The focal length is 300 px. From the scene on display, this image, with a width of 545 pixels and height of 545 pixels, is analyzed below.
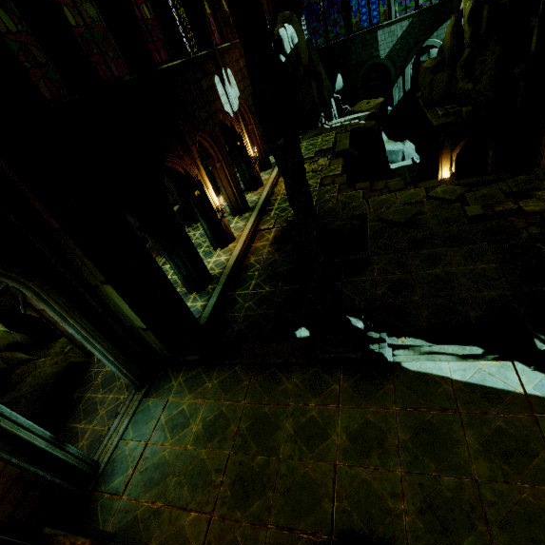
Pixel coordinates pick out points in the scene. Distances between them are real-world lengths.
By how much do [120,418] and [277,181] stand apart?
15514 millimetres

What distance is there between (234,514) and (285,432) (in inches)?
65.5

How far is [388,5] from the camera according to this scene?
3024 cm

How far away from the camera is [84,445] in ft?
26.9

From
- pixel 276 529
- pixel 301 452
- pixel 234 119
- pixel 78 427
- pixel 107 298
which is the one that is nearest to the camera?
pixel 276 529

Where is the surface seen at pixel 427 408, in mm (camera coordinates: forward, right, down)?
(5693, 2958, 2601)

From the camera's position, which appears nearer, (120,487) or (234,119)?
(120,487)

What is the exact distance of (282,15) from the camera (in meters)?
24.4

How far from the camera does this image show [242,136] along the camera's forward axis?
17125 mm

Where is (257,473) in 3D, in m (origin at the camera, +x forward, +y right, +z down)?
(5.79, -0.29, 3.91)

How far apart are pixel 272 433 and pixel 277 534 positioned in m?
1.69

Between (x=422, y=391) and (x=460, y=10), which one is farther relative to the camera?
(x=460, y=10)

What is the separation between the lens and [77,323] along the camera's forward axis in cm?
679

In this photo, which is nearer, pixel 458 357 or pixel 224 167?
pixel 458 357

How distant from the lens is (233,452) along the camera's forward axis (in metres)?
6.26

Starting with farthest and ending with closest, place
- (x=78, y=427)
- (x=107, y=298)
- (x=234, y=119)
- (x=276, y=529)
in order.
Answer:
(x=234, y=119), (x=78, y=427), (x=107, y=298), (x=276, y=529)

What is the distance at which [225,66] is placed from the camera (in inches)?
638

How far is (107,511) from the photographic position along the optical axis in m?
6.13

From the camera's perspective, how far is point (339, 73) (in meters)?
33.7

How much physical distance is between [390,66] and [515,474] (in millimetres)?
38681

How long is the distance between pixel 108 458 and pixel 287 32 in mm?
28912

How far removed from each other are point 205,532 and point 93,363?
771 centimetres

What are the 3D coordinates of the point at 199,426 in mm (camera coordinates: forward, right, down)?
(6967, -1697, 3596)
